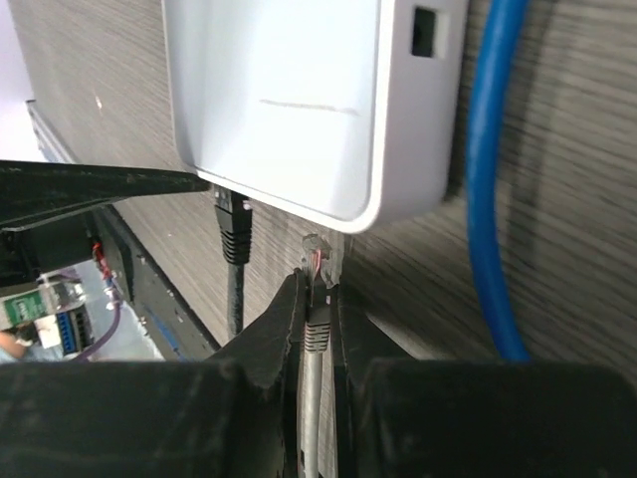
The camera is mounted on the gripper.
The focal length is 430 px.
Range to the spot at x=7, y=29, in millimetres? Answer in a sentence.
Along the camera's viewing axis, the spot at x=7, y=29 is 577 mm out.
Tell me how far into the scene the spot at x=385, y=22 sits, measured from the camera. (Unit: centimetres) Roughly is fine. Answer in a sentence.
From the lens, the spot at x=385, y=22 is about 7 cm away.
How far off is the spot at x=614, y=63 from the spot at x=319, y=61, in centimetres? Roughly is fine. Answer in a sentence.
The vector from the spot at x=319, y=61 to the spot at x=614, y=63 has a length of 5 cm.
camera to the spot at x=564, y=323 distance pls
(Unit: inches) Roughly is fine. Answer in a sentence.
The distance from the camera to the spot at x=564, y=323 is 4 in.
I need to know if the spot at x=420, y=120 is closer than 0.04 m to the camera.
No.
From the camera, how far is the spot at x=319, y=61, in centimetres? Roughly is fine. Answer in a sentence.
The range from the camera to the spot at x=319, y=61 is 9 cm.
